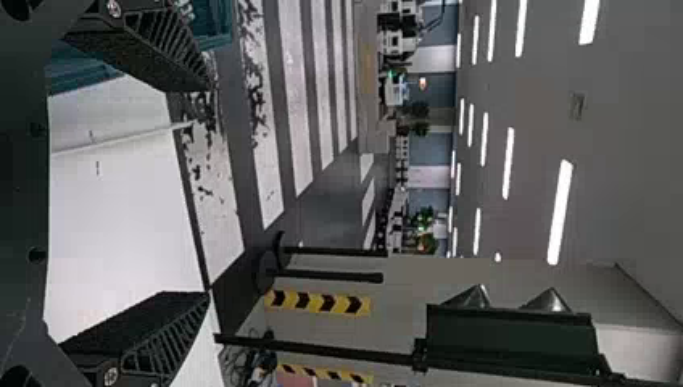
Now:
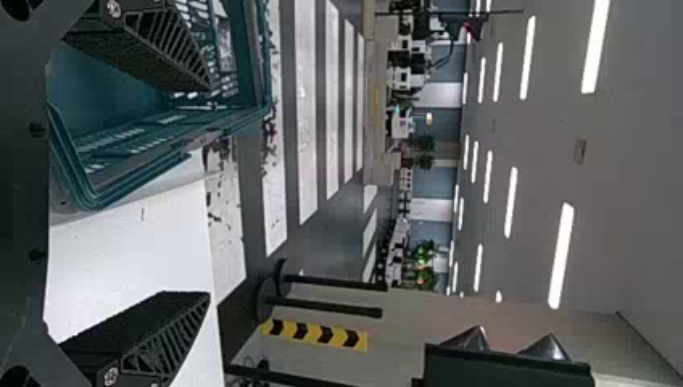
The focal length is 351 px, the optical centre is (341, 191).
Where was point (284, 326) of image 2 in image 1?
[286, 296]
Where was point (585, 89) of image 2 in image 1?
[583, 41]
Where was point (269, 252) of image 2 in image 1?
[266, 224]
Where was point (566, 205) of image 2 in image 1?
[564, 162]
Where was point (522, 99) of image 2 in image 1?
[518, 56]
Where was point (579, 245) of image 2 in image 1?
[577, 202]
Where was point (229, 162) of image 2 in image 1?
[217, 133]
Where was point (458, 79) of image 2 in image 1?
[451, 42]
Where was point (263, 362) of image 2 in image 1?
[268, 332]
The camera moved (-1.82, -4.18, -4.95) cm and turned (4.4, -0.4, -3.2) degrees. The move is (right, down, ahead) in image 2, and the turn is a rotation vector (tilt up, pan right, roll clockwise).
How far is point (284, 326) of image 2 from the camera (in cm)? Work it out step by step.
Match in image 1: (286, 296)
Lens distortion: small
Without the rotation = (286, 296) rotated by (-4.4, 0.4, 3.2) degrees = (280, 323)
Shift in x = 280 - 284 = -4 px, too small to triangulate
Estimated depth ≈ 258.6 cm
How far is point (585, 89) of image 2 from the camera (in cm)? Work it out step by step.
Match in image 1: (583, 41)
Lens distortion: small
Without the rotation = (583, 41) rotated by (-4.4, 0.4, 3.2) degrees = (587, 85)
Shift in y = 85 - 89 = -4 px, too small to triangulate
Estimated depth ≈ 350.6 cm
